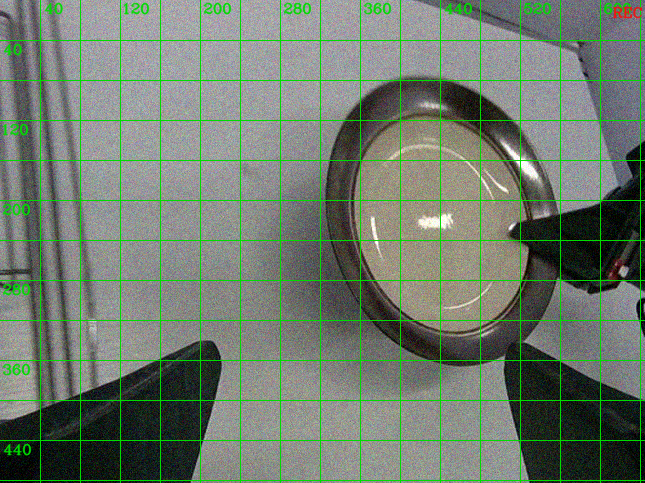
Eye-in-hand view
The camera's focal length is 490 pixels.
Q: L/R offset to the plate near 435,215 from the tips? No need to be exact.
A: right by 2 inches
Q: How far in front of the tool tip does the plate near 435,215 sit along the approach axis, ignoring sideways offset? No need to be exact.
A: 8 inches
